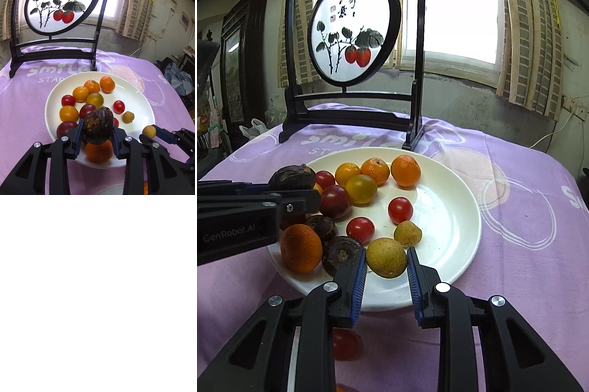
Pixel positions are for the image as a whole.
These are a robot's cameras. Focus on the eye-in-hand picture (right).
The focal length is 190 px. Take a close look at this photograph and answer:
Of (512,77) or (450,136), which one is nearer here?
(450,136)

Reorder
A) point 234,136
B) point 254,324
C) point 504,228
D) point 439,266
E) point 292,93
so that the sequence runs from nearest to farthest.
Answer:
point 254,324 < point 439,266 < point 504,228 < point 292,93 < point 234,136

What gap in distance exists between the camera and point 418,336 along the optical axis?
0.125 m

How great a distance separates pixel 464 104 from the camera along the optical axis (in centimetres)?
82.9

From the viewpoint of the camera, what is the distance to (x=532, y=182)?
28.5cm

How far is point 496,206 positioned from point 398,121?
0.259 metres

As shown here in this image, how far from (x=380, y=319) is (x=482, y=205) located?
0.660ft

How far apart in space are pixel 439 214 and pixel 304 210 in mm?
163

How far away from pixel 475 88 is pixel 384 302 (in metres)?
0.980

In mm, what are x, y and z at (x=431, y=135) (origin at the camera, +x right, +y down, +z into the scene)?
(91, -140, 413)

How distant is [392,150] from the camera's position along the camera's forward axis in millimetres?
302

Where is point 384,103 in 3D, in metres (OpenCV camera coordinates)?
(-0.040, -0.526, 0.964)

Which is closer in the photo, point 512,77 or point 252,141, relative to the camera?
point 252,141

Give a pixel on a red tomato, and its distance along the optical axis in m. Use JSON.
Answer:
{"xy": [345, 344], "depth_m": 0.102}

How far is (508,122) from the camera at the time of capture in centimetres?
78.5

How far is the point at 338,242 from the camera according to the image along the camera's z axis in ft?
0.534

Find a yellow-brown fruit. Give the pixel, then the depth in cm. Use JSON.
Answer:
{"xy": [386, 257], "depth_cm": 10.2}

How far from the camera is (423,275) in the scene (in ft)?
0.277

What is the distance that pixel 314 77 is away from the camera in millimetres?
872
